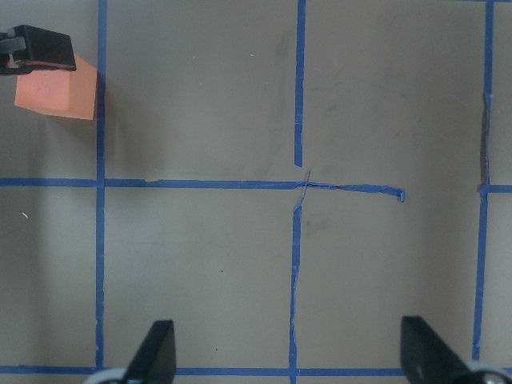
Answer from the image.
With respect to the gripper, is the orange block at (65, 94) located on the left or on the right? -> Left, judging by the image.
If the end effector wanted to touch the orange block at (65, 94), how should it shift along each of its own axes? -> You'd move 21.9cm to the left, 13.5cm up and 25.3cm forward.
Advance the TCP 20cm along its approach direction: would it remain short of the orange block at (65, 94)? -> yep
